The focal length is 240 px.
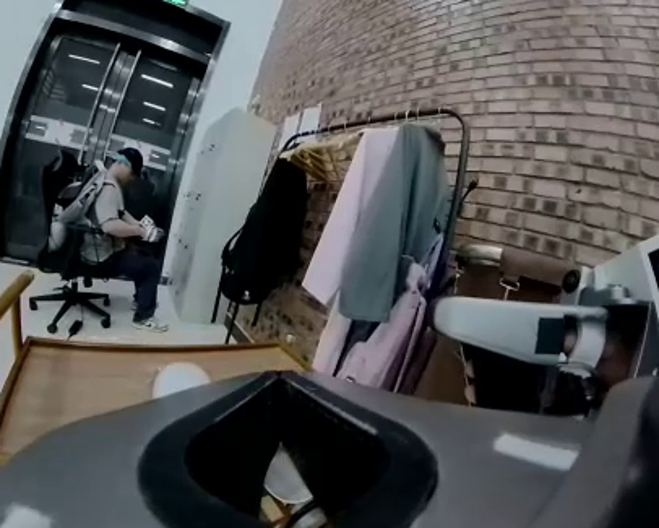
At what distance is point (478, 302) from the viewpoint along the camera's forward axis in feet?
0.447

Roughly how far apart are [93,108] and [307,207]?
2.562 meters

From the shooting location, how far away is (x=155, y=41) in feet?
5.293

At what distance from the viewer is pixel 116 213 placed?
3.737 feet

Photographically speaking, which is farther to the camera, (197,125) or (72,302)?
(197,125)

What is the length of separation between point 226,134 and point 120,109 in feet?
4.949

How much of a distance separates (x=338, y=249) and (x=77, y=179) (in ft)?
6.087

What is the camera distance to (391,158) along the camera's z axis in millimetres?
594

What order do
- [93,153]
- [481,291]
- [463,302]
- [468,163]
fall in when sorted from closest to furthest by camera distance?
[463,302], [481,291], [468,163], [93,153]

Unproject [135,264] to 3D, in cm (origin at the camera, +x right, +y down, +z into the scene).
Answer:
(-131.6, 0.6, 134.7)

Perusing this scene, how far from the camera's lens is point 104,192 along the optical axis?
107.1 cm

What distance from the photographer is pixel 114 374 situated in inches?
12.64

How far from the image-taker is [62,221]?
916 mm

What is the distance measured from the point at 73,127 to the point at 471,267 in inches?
129.11

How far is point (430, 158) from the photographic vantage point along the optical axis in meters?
0.727

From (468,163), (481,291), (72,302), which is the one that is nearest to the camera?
(481,291)

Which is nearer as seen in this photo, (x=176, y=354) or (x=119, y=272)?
(x=176, y=354)

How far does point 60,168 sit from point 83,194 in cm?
30.5

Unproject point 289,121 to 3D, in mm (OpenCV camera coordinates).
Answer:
(-285, -1179, 1830)

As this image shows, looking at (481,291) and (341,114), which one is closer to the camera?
(481,291)

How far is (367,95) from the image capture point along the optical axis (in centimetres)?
128.3

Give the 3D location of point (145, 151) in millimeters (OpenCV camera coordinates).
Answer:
(-1971, -1266, 2058)

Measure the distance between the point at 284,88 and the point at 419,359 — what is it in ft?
7.800
